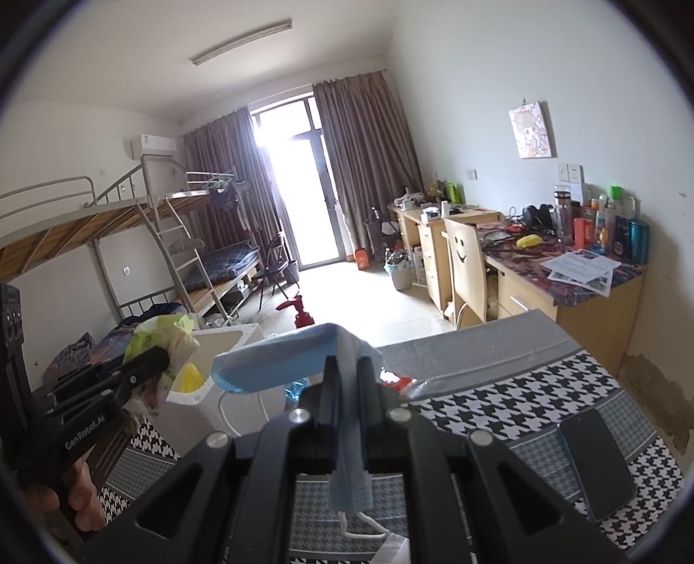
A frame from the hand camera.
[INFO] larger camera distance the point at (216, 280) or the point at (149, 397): the point at (216, 280)
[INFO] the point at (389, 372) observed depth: 46 cm
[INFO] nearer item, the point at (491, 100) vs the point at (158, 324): the point at (158, 324)
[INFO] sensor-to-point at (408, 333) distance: 189 cm
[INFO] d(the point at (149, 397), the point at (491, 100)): 195 cm
